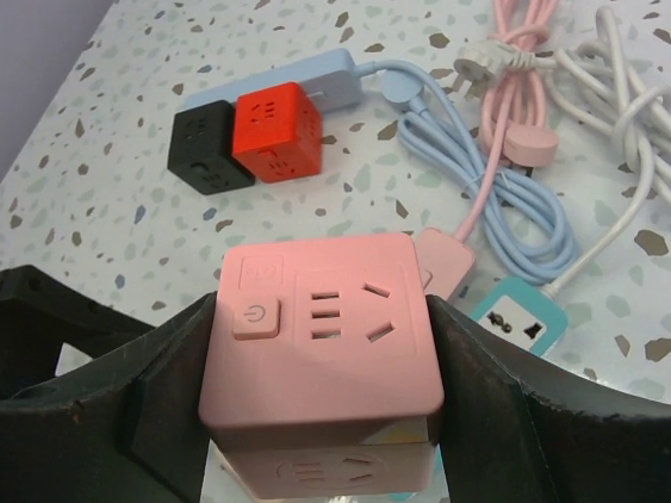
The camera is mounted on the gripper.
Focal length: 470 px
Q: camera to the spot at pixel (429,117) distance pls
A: About 14.8 inches.
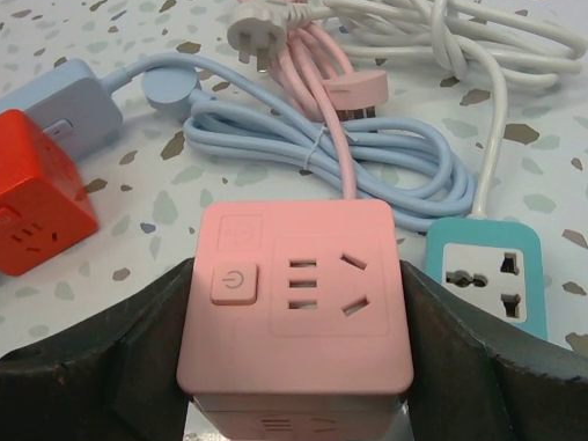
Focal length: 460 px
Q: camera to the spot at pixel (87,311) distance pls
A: About 9.9 inches.
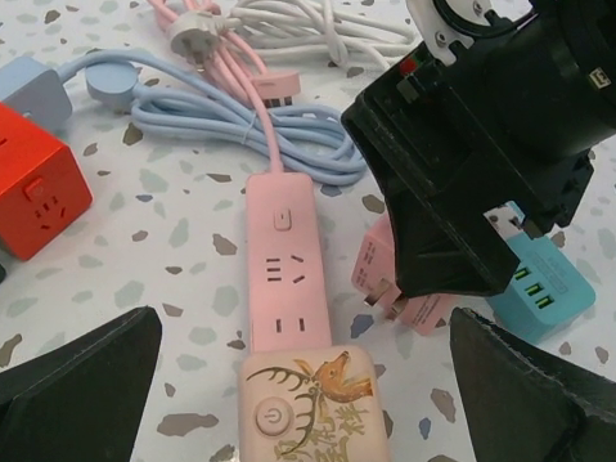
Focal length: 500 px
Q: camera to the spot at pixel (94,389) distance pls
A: About 4.3 inches.
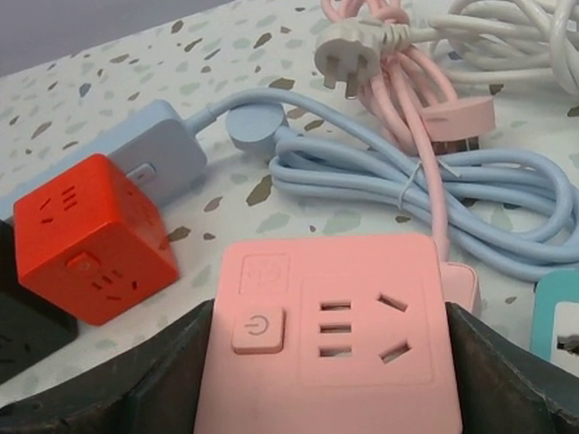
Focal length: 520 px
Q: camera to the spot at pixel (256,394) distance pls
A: About 4.4 inches.
